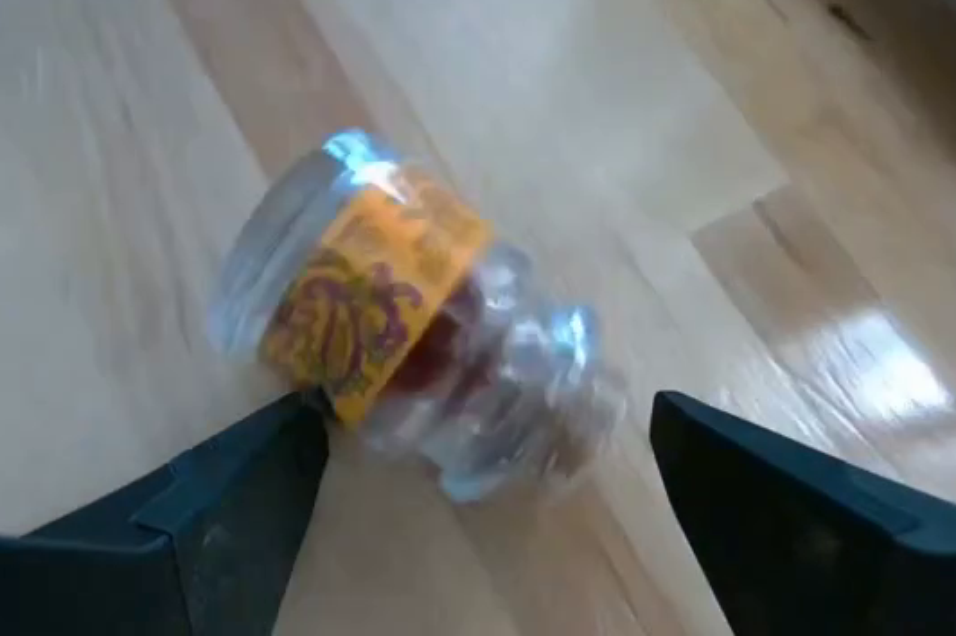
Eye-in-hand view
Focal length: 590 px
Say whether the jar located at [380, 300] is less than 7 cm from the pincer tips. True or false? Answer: true
